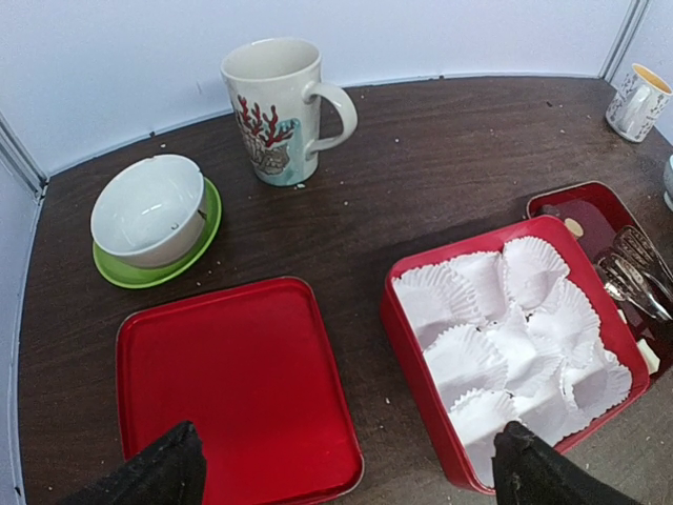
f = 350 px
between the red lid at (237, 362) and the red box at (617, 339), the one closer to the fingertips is the red lid.
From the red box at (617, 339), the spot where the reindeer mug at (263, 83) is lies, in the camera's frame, 30.4 centimeters to the left, 21.2 centimeters up and 1.6 centimeters forward.
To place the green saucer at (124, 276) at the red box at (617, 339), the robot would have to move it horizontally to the right in the image.
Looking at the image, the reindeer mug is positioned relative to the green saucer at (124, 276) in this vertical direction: up.
